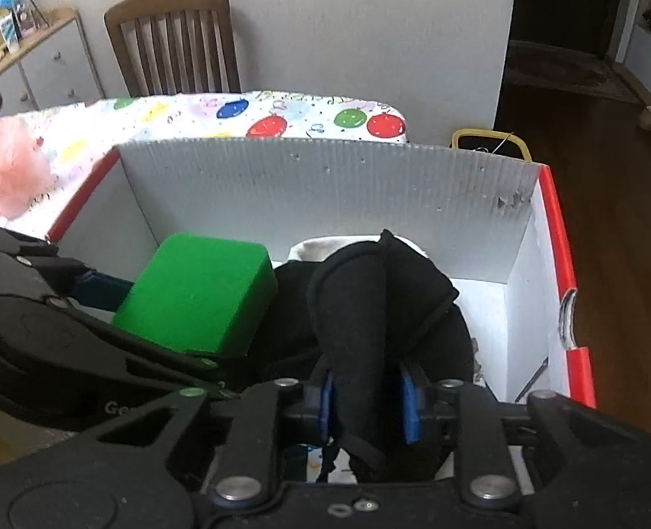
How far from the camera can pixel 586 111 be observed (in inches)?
67.49

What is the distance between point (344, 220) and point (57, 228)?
171 millimetres

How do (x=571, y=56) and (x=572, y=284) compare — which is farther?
(x=571, y=56)

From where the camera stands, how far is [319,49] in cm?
105.8

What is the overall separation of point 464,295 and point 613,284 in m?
1.11

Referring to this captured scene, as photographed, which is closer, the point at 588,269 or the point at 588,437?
the point at 588,437

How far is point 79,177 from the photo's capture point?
416 mm

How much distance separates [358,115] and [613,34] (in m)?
2.61

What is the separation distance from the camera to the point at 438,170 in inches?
8.75

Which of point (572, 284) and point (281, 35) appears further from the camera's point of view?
point (281, 35)

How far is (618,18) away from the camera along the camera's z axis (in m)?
1.83

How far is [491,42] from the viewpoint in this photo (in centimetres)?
95.4

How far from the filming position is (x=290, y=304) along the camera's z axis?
214 millimetres

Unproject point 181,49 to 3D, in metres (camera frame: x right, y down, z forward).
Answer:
(-0.419, -0.601, 1.064)

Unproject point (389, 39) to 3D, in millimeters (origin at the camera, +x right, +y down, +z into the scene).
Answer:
(156, -588, 1006)

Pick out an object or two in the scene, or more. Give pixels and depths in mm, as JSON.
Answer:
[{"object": "white corrugated box", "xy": [318, 176], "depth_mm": 242}, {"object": "black padded pouch", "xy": [377, 297], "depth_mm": 135}]

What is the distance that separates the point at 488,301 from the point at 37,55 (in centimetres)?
123.1

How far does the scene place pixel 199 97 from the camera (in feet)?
1.62
